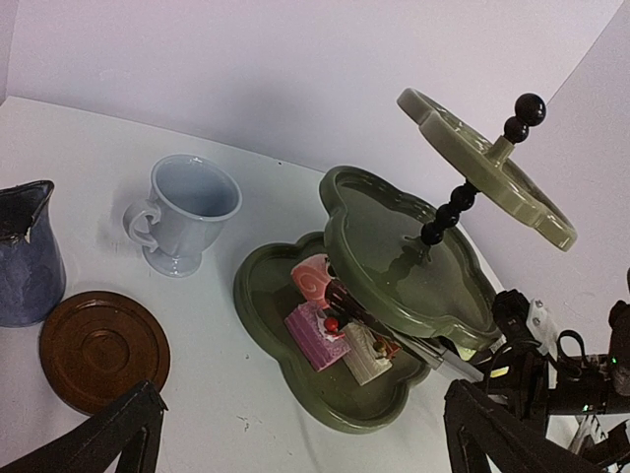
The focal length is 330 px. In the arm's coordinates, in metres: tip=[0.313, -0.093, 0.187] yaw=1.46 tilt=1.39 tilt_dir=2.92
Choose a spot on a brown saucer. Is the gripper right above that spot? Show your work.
Brown saucer: pixel (103, 344)
Where the gripper would land: below the image
Error right in the image ~ -0.085 m
Error up in the image ~ 0.081 m
Image right, in the arm's axes = (cos(yaw), sin(yaw)) = (cos(1.46), sin(1.46)) = (0.111, 0.994)
Image up, in the arm's axes = (-sin(yaw), cos(yaw)) = (-0.994, 0.111)
Move = error right * image right + error up * image up = -0.085 * (0.111, 0.994) + 0.081 * (-0.994, 0.111) = (-0.090, -0.075) m
Goal = tip + move = (0.313, -0.093) + (-0.090, -0.075) = (0.223, -0.168) m
Distance to move = sqrt((-0.090)**2 + (-0.075)**2) = 0.117 m
Lined up (within 0.02 m)? 0.117 >= 0.02, so no
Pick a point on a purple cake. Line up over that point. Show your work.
Purple cake: pixel (322, 349)
Where the gripper would land: below the image
Error right in the image ~ 0.105 m
Error up in the image ~ 0.138 m
Image right, in the arm's axes = (cos(yaw), sin(yaw)) = (cos(1.46), sin(1.46)) = (0.111, 0.994)
Image up, in the arm's axes = (-sin(yaw), cos(yaw)) = (-0.994, 0.111)
Move = error right * image right + error up * image up = 0.105 * (0.111, 0.994) + 0.138 * (-0.994, 0.111) = (-0.126, 0.120) m
Goal = tip + move = (0.313, -0.093) + (-0.126, 0.120) = (0.187, 0.027) m
Distance to move = sqrt((-0.126)**2 + 0.120**2) = 0.174 m
Lined up before the move (within 0.02 m)? 0.174 >= 0.02, so no
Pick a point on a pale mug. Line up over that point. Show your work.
Pale mug: pixel (195, 196)
Where the gripper would land: below the image
Error right in the image ~ -0.061 m
Error up in the image ~ 0.235 m
Image right, in the arm's axes = (cos(yaw), sin(yaw)) = (cos(1.46), sin(1.46)) = (0.111, 0.994)
Image up, in the arm's axes = (-sin(yaw), cos(yaw)) = (-0.994, 0.111)
Move = error right * image right + error up * image up = -0.061 * (0.111, 0.994) + 0.235 * (-0.994, 0.111) = (-0.240, -0.035) m
Goal = tip + move = (0.313, -0.093) + (-0.240, -0.035) = (0.073, -0.128) m
Distance to move = sqrt((-0.240)**2 + (-0.035)**2) = 0.243 m
Lined up before the move (within 0.02 m)? 0.243 >= 0.02, so no
